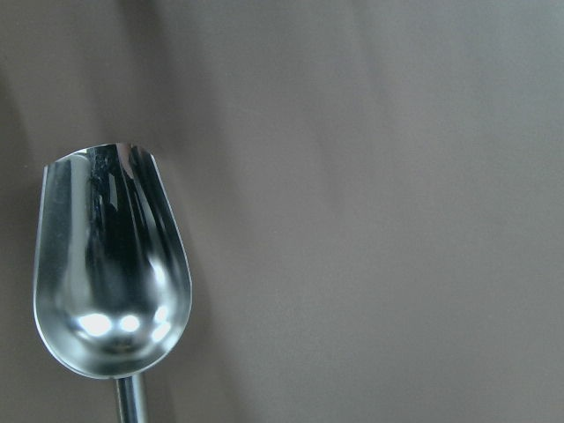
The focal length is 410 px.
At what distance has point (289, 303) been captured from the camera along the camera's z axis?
11.54 inches

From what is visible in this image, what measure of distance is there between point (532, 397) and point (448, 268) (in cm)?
12.4

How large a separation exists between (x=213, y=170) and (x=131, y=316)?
10.8 cm

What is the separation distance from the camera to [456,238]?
0.294m

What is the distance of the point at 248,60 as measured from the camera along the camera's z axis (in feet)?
0.900

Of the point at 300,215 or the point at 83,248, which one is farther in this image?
the point at 300,215

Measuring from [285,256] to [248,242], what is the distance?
2.8cm

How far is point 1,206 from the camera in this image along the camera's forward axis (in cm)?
27.6

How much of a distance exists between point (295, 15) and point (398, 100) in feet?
0.297

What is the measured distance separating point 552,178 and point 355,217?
0.476ft

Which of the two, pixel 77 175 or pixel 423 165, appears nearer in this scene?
pixel 77 175

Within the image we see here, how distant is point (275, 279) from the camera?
0.291m

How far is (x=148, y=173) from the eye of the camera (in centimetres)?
26.4

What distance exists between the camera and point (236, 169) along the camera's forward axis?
28.2 cm

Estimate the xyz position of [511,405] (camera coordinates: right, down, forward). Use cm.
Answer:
(17.4, 14.9, 31.0)

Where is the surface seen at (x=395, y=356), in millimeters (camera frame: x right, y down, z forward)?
(83, 108, 301)

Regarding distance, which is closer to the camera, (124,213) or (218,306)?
(124,213)

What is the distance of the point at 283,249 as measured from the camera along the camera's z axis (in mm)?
289

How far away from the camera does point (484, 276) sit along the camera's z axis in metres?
0.298

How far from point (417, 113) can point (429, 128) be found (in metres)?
0.014

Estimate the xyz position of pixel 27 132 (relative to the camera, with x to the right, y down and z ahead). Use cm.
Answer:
(-17.1, -5.2, 27.3)
